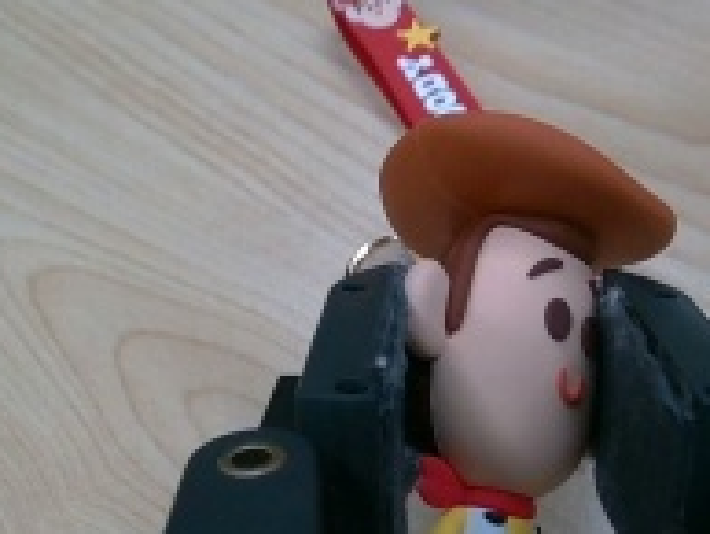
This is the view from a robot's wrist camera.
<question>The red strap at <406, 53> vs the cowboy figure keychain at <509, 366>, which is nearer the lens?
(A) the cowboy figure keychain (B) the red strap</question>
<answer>(A) the cowboy figure keychain</answer>
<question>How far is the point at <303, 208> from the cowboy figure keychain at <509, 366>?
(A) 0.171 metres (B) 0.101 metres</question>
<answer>(B) 0.101 metres</answer>
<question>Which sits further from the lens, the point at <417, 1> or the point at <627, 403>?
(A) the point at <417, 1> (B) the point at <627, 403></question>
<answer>(A) the point at <417, 1></answer>
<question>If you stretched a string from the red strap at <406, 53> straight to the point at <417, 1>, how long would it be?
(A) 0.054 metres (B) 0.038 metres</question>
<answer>(B) 0.038 metres</answer>
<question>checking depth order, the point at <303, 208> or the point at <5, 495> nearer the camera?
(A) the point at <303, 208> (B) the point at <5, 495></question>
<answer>(B) the point at <5, 495></answer>
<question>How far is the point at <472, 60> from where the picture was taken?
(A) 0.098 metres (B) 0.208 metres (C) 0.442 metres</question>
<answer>(B) 0.208 metres</answer>
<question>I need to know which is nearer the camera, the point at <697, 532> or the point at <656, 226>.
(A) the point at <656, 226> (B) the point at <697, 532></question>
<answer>(B) the point at <697, 532></answer>
